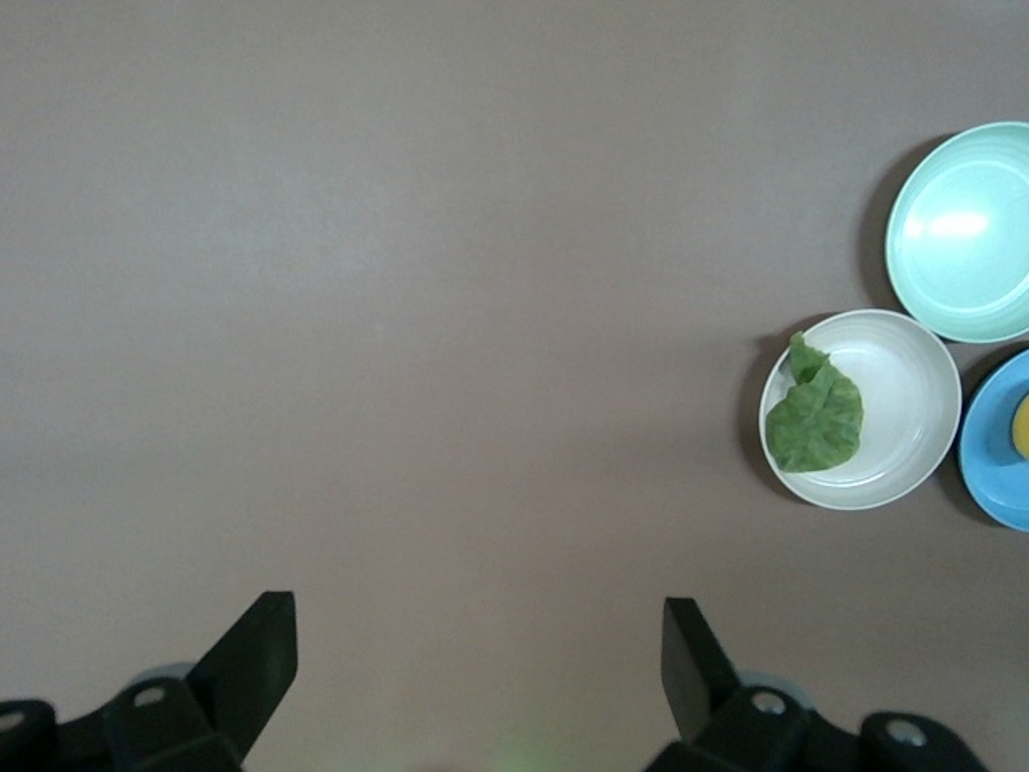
Question: the lettuce at (812, 415) how wide
Answer: Close to 8.4 cm.

Question: What is the distance between the camera and the lettuce at (812, 415)?
Answer: About 60.0 cm from the camera.

